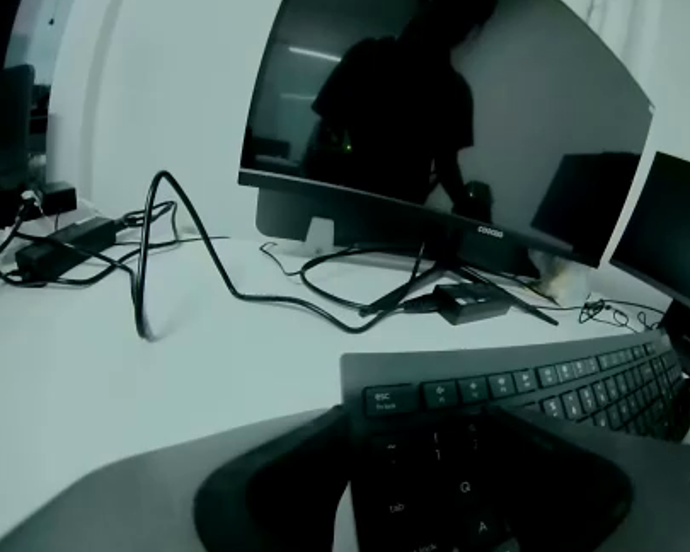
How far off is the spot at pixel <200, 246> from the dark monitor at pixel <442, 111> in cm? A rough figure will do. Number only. 35
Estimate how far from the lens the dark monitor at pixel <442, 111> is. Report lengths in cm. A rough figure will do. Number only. 24
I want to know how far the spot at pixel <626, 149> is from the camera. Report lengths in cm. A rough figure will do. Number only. 25
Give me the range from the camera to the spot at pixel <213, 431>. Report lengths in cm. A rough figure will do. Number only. 14
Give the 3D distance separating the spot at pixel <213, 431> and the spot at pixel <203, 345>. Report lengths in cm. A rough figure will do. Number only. 8
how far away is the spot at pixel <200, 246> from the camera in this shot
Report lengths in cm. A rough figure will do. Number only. 36
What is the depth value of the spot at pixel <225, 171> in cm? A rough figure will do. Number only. 43
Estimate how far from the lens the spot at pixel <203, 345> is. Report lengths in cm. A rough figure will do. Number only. 20
